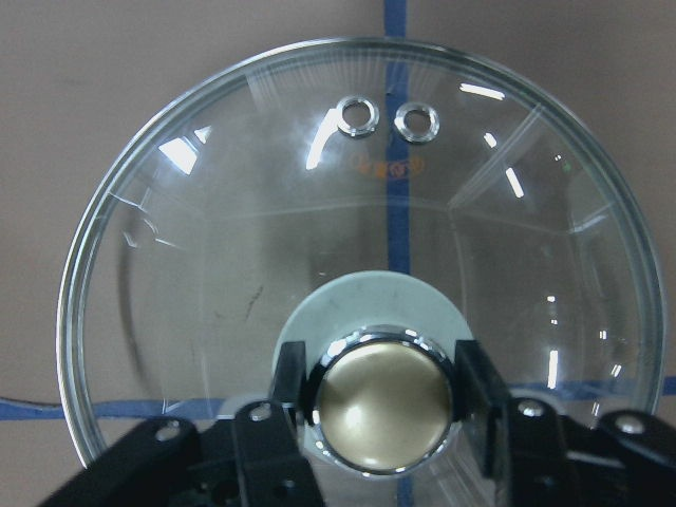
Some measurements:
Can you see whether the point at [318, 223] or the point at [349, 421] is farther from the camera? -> the point at [318, 223]
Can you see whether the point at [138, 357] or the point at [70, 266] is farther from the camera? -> the point at [138, 357]
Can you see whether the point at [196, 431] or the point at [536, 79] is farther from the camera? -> the point at [536, 79]
